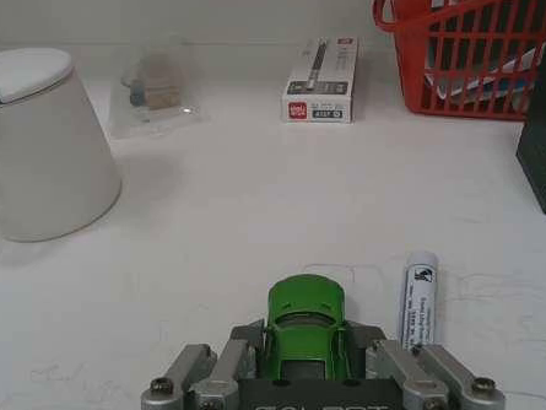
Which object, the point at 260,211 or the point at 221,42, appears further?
the point at 221,42

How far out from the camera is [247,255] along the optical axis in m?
0.284

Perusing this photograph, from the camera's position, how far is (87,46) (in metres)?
0.624

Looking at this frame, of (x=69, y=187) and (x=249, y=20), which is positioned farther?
(x=249, y=20)

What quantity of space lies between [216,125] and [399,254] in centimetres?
21.4

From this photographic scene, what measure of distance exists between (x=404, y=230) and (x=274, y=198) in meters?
0.089

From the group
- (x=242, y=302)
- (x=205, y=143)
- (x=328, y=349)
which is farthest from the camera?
(x=205, y=143)

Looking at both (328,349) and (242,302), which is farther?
(242,302)

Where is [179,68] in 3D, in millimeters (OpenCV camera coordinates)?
(-96, -140, 502)

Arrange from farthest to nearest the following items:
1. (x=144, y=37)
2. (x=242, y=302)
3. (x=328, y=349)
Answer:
(x=144, y=37)
(x=242, y=302)
(x=328, y=349)

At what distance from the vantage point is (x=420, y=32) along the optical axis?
352 mm

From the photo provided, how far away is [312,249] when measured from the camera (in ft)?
0.933

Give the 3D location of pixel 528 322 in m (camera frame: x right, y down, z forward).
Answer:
(0.125, 0.057, 0.230)

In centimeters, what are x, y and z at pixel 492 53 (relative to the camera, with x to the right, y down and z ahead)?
(15.9, -11.0, 34.8)

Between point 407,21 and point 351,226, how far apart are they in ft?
0.536

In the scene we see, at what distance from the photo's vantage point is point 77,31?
0.627 meters

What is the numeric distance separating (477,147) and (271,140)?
15.7 centimetres

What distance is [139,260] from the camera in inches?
11.39

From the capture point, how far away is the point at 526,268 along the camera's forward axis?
25.7 centimetres

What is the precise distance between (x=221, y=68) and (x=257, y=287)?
32.8cm

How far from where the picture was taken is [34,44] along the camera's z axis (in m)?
0.652

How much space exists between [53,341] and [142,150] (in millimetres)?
190

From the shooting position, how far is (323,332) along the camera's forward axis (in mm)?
200
